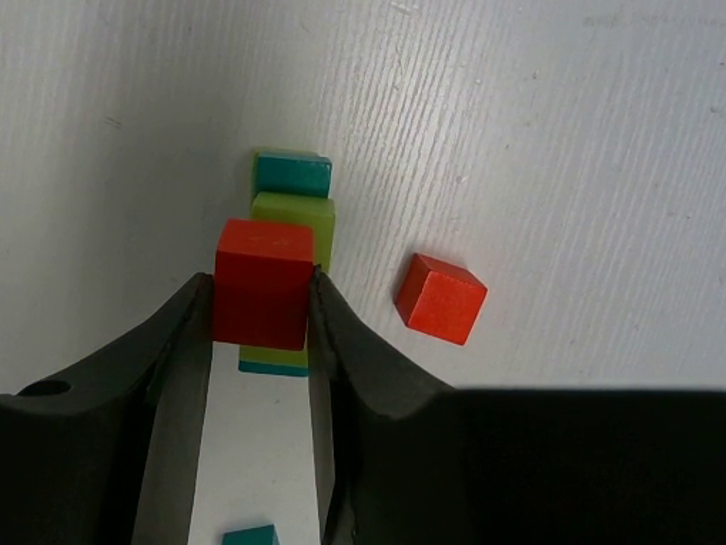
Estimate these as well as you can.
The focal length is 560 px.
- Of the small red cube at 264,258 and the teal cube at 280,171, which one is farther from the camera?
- the teal cube
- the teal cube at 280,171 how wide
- approx. 0.5 in
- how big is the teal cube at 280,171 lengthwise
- approx. 1.0 in
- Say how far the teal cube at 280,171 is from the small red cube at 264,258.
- approx. 2.0 in
